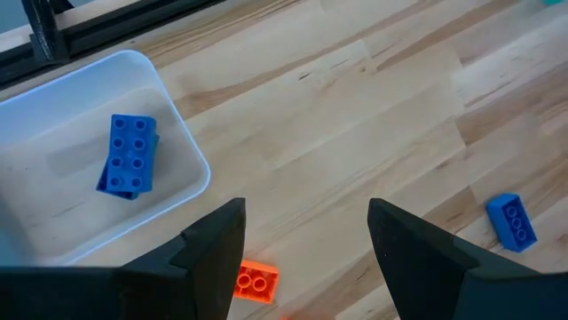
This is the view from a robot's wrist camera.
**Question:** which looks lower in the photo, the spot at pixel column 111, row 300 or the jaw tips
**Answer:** In the photo, the spot at pixel column 111, row 300 appears lower than the jaw tips.

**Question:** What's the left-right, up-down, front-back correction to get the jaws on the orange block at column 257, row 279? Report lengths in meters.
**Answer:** 0.04 metres left, 0.15 metres down and 0.13 metres forward, relative to the hand.

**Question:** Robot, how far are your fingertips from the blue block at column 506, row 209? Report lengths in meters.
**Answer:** Around 0.35 metres, I'd say.

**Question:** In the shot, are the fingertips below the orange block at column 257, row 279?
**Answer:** No.

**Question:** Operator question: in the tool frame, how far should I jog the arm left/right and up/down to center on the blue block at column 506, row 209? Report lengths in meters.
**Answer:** To center the blue block at column 506, row 209 on the tool axis, the gripper moves 0.26 metres right and 0.12 metres down.

